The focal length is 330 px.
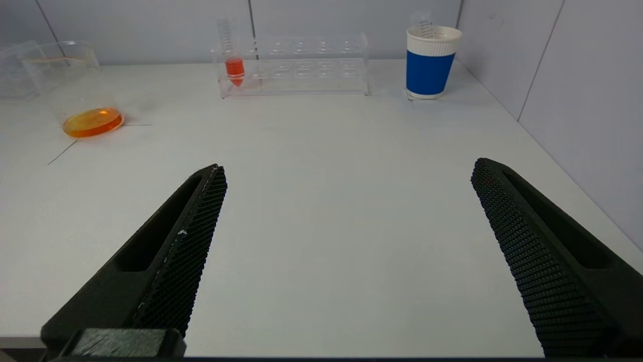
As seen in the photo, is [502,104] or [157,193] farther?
[502,104]

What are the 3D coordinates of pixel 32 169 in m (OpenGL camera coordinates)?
(-0.345, 0.019, -0.384)

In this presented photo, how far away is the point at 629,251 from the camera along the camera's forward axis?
0.889ft

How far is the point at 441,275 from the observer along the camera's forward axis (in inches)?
10.07

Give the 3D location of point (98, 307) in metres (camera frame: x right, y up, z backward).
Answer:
(-0.047, -0.025, -0.068)

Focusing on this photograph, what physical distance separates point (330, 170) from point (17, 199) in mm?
332

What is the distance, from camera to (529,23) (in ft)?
1.35

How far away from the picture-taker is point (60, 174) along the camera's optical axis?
0.38 meters

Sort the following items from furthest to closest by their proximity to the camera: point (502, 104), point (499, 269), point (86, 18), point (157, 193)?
point (86, 18), point (502, 104), point (157, 193), point (499, 269)

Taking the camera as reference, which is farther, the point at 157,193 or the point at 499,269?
the point at 157,193

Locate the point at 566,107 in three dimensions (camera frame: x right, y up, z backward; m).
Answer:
(0.264, 0.084, -0.353)

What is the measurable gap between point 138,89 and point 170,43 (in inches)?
5.81

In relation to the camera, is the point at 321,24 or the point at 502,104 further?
the point at 321,24

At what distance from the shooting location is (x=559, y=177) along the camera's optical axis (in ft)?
1.15

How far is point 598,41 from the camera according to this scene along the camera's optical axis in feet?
1.02

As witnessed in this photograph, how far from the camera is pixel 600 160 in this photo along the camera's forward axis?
0.31 meters

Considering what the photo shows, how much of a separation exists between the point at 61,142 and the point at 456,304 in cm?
51.0

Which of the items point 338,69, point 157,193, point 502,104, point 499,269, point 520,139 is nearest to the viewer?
point 499,269

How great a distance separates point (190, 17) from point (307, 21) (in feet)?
0.74

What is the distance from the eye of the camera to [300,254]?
10.89 inches

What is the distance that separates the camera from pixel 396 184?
1.134ft

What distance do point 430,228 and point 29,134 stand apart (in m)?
0.54

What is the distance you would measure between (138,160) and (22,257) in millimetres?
151
